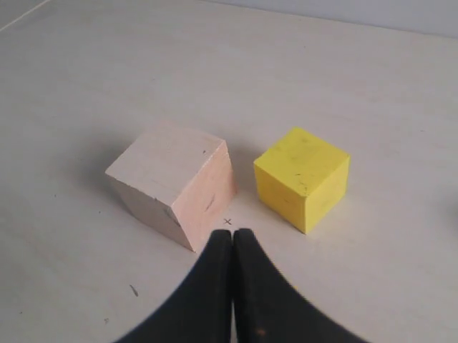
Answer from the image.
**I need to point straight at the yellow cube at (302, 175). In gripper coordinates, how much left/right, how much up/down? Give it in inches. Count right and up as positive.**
2.5, -1.8

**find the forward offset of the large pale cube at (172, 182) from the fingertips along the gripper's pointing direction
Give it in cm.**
16.7

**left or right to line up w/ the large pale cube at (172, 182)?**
left

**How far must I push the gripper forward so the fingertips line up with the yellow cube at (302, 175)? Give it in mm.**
176

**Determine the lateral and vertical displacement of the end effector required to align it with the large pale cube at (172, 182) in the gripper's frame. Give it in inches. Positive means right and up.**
-1.8, -1.9

